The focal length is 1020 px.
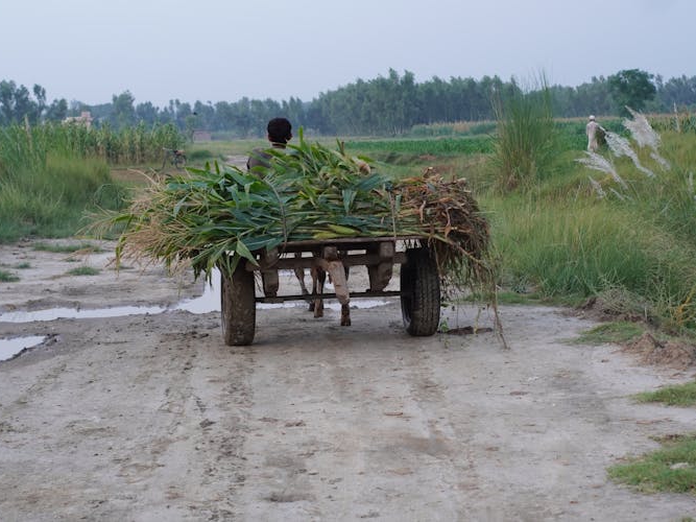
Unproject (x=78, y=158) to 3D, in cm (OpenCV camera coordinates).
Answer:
(-612, -234, 2308)

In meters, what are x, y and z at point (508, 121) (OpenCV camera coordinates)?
(2.84, -2.46, 17.97)

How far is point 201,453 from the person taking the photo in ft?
18.3

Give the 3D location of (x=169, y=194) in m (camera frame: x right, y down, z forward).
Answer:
(-1.51, -0.56, 8.59)

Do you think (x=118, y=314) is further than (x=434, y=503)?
Yes

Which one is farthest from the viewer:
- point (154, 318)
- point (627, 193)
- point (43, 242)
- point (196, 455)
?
point (43, 242)

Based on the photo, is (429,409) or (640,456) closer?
(640,456)

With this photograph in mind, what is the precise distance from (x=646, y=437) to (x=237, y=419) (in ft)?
8.00

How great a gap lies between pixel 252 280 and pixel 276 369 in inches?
36.8

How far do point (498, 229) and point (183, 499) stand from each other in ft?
26.0

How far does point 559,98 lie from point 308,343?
478 inches

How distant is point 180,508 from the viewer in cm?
470

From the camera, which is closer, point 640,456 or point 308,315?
point 640,456

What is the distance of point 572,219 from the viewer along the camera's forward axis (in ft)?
38.6

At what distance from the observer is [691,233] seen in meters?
10.4

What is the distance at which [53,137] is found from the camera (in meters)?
24.3

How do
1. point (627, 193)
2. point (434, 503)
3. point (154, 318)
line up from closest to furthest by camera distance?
point (434, 503)
point (154, 318)
point (627, 193)

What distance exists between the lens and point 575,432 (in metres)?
5.83

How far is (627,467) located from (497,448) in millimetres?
781

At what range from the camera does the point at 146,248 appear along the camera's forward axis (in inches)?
327

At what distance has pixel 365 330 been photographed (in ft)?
30.9

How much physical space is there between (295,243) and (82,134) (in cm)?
2103

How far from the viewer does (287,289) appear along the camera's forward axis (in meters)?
11.7
